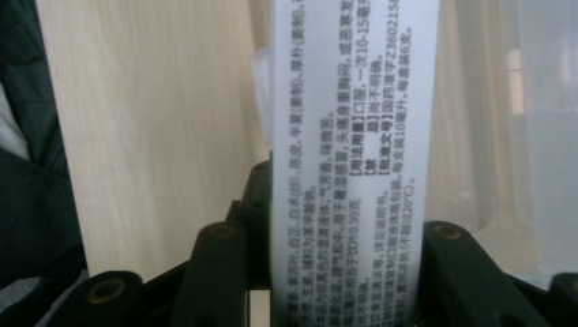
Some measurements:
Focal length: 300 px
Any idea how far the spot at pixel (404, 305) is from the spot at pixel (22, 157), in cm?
40.3 cm.

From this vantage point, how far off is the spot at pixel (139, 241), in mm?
274 mm.

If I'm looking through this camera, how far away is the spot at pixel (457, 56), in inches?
11.2 in.

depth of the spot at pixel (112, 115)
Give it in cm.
26.2 cm.

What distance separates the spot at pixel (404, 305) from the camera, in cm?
6.8 cm.

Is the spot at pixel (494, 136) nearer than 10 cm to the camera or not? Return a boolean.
False

